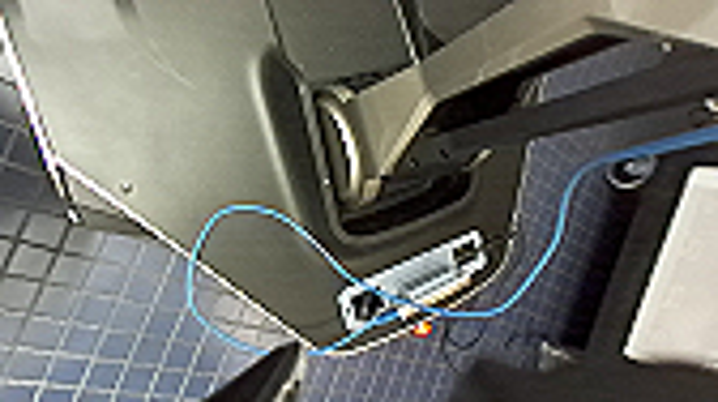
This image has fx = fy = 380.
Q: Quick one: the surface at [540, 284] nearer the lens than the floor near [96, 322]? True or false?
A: False
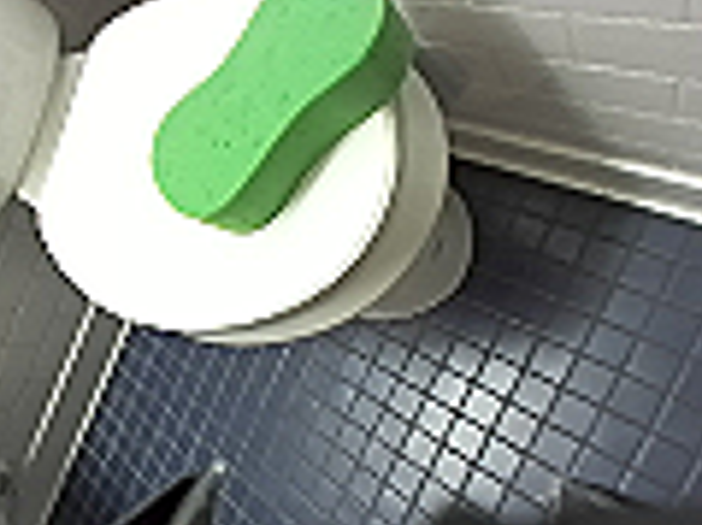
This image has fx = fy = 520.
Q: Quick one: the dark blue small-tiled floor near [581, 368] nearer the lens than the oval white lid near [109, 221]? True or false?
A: False
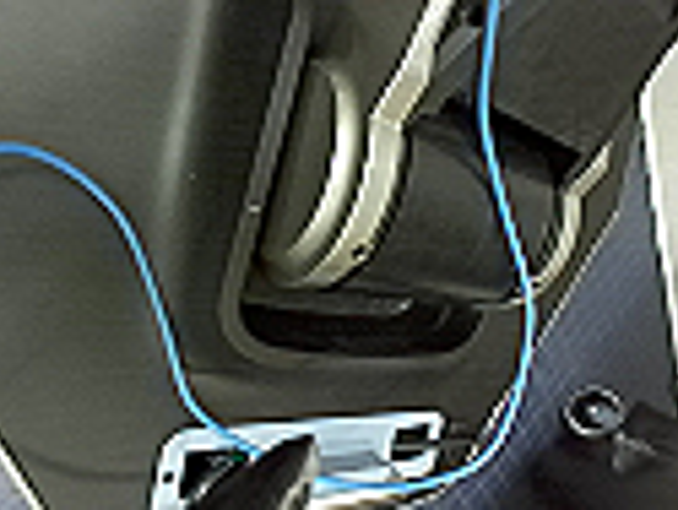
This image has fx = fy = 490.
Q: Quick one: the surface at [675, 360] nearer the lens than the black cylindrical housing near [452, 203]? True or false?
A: False
